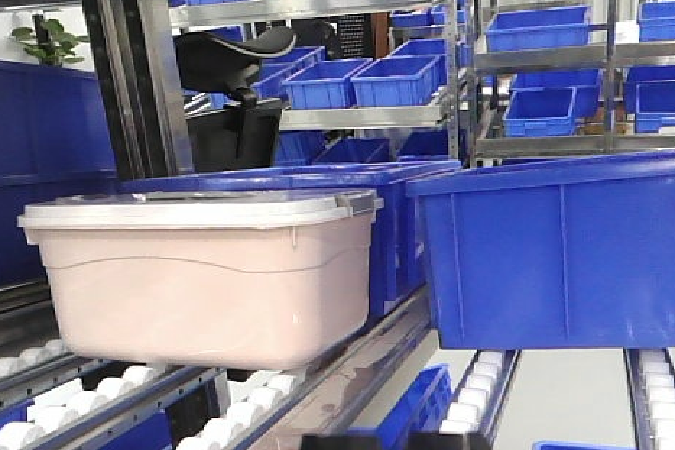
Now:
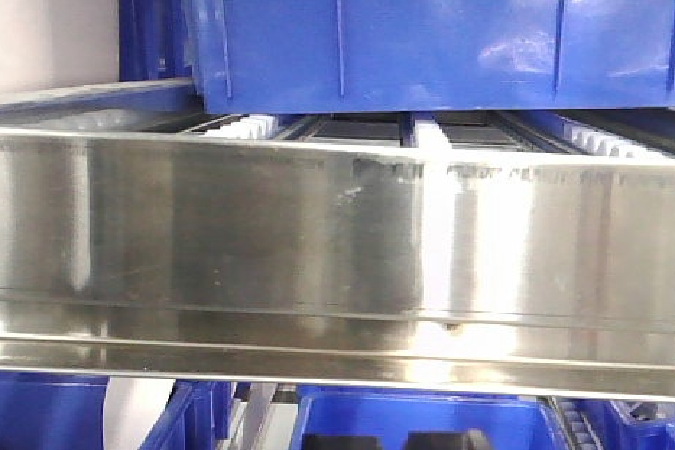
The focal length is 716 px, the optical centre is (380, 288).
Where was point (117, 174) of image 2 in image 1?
out of view
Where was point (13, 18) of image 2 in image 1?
[291, 298]
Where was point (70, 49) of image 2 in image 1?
[331, 310]
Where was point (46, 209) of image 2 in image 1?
out of view
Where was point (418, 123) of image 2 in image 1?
[646, 360]
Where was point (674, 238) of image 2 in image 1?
out of view
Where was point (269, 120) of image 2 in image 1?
[499, 360]
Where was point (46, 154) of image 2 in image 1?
out of view
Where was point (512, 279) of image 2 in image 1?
out of view
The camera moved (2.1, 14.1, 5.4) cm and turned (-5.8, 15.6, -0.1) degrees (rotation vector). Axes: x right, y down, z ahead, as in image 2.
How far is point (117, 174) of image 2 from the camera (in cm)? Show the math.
Match in image 1: out of view, so can't triangulate
Depth by eye ≈ 26.8 cm
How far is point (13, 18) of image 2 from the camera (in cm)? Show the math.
Match in image 1: (291, 298)
Lens distortion: small
Without the rotation = (291, 298) rotated by (5.8, -15.6, 0.1) degrees = (80, 223)
Disparity in y = 223 - 18 = 205 px
Pixels from centre = 223 - 288 = -65 px
Depth = (focal length * move down - pixels from centre * move ahead) / disparity = (716 * 14.1 - (-65) * 5.4) / 205 = (10095.6 - (-351)) / 205 = 10446.6 / 205 = 51.0 cm
